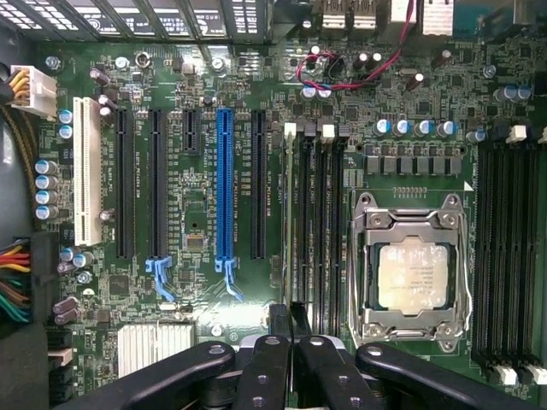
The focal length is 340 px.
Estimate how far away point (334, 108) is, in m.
0.209
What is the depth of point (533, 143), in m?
0.200
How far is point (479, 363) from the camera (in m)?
0.214
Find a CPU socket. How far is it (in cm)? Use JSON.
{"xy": [407, 264], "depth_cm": 20.8}
